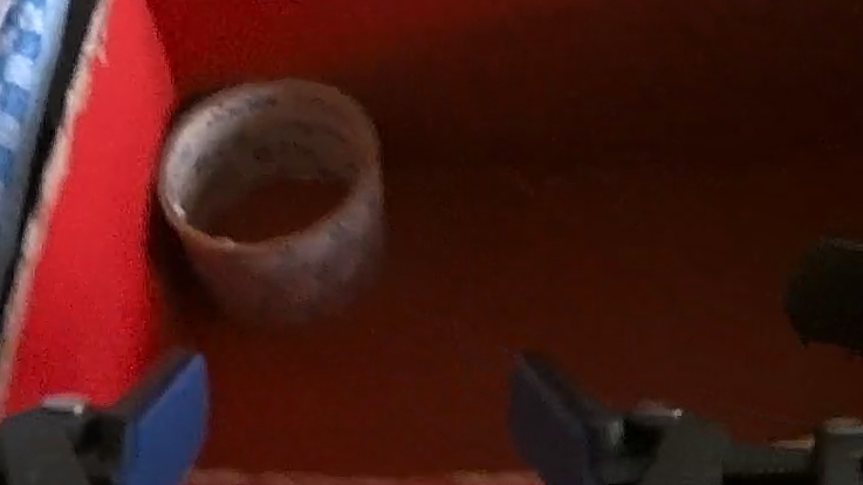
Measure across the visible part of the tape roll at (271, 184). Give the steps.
True span ≈ 9.6 cm
Edge pixels: (259, 84), (285, 325)
Span in the image = √((285 - 259)² + (325 - 84)²) = 242 px
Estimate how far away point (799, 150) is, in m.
0.366
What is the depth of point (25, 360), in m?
0.201
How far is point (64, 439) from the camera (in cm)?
9.5
